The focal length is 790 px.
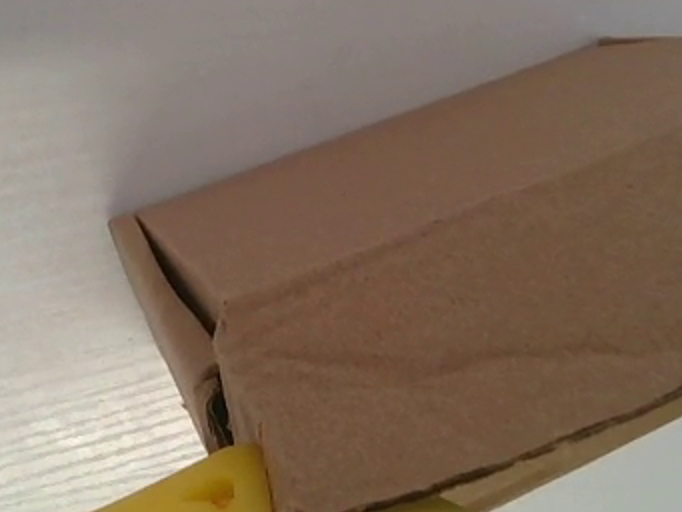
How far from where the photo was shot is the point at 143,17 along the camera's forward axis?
7.30 inches

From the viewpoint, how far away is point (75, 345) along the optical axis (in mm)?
199

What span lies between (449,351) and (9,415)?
0.458ft

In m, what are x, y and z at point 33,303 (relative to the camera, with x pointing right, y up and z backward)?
(-0.078, -0.012, -0.193)

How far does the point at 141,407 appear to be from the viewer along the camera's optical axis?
0.21m

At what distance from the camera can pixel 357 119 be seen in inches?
8.36

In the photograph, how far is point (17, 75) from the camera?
0.18 meters

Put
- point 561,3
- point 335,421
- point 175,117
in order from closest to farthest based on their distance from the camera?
point 335,421, point 175,117, point 561,3

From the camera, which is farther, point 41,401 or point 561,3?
point 561,3

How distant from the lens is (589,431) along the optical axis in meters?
0.10

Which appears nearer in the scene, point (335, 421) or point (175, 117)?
point (335, 421)

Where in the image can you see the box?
(553, 237)

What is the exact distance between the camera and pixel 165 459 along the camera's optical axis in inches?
8.49

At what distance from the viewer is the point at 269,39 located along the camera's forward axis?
0.20 metres

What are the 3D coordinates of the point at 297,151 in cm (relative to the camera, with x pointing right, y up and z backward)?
(-1.2, 2.8, -20.8)

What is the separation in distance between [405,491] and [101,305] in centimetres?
13.3

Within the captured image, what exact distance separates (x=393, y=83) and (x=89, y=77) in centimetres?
8.1

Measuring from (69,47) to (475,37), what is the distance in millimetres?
110
